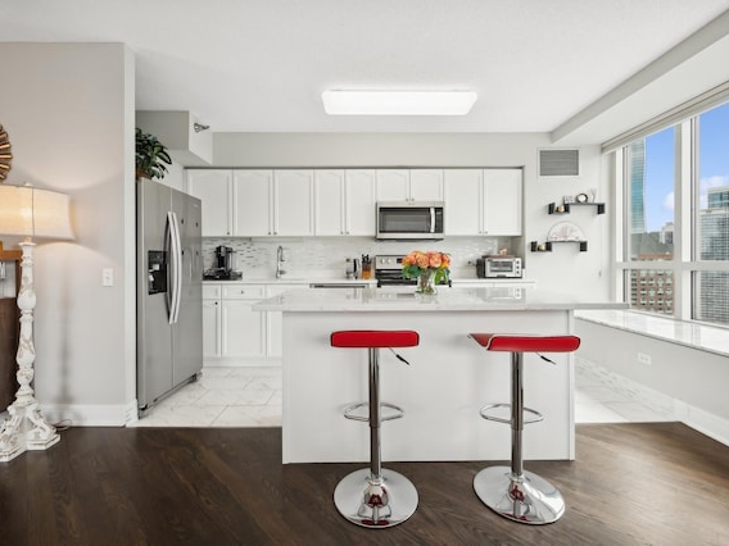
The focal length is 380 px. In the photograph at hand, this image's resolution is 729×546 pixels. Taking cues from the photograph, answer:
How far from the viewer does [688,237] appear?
11.4 ft

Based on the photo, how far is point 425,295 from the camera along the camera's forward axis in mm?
2383

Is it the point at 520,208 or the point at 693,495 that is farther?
the point at 520,208

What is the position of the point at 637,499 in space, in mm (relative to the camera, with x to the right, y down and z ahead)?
(1362, 1131, 1893)

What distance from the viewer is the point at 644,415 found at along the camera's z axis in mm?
2934

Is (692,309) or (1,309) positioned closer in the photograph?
(1,309)

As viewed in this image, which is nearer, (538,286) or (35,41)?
(35,41)

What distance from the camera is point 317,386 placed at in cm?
222

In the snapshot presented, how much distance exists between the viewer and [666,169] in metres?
3.71

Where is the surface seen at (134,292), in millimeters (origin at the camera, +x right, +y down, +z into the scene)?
(-1740, 150, 2863)

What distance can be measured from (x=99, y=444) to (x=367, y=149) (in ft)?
12.4

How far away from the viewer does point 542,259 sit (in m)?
4.65

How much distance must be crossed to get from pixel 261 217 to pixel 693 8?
13.5 feet

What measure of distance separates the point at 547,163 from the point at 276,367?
4.06m

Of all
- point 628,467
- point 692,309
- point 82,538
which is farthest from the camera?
point 692,309

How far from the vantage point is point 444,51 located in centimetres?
284

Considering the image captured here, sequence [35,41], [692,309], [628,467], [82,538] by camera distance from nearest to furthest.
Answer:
[82,538] < [628,467] < [35,41] < [692,309]

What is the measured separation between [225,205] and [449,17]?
3231 millimetres

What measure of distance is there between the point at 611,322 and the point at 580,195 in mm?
1693

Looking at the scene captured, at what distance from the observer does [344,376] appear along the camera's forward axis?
87.7 inches

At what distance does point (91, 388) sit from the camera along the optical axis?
8.96ft

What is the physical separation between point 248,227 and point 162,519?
3373mm

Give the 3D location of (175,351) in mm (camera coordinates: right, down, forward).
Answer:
(-1672, 697, 3348)
